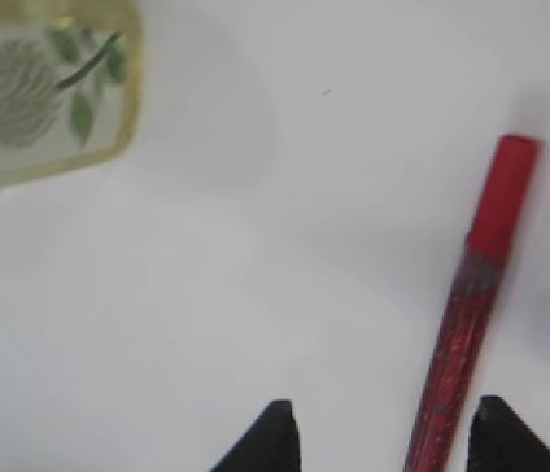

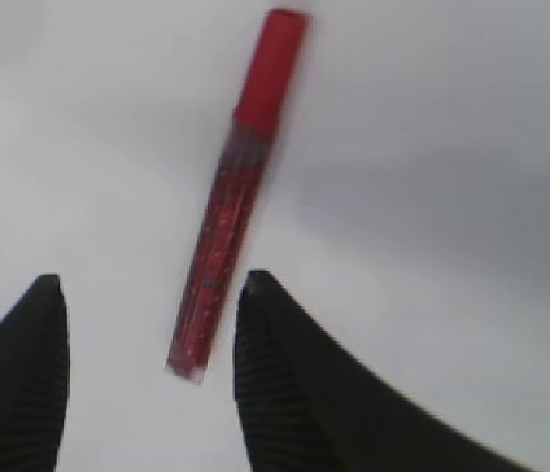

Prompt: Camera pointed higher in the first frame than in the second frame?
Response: Yes.

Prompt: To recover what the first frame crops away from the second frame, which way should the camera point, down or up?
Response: Down.

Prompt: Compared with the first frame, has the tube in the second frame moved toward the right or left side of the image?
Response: Left.

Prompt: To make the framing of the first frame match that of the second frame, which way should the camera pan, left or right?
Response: Right.

